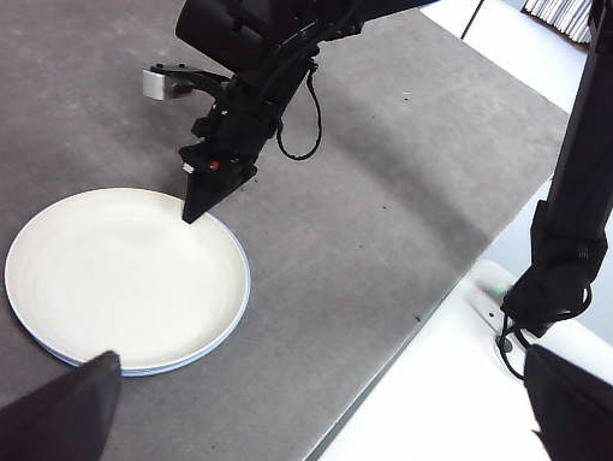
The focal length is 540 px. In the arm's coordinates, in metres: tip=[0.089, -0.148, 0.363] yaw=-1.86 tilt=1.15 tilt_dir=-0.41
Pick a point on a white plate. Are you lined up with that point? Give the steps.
White plate: pixel (108, 272)
Where the gripper would land if lowered vertically: below the image
Error right in the image ≈ -0.126 m
Error up in the image ≈ 0.268 m
Image right, in the arm's axes = (cos(yaw), sin(yaw)) = (cos(-1.86), sin(-1.86)) = (-0.285, -0.958)
Image up, in the arm's axes = (-sin(yaw), cos(yaw)) = (0.958, -0.285)
Move = error right × image right + error up × image up = -0.126 × (-0.285, -0.958) + 0.268 × (0.958, -0.285) = (0.293, 0.044) m
Goal = tip + move = (0.089, -0.148) + (0.293, 0.044) = (0.382, -0.104) m
Length of the move = √(0.293² + 0.044²) = 0.296 m
Lined up (within 0.02 m)? 0.296 ≥ 0.02, so no
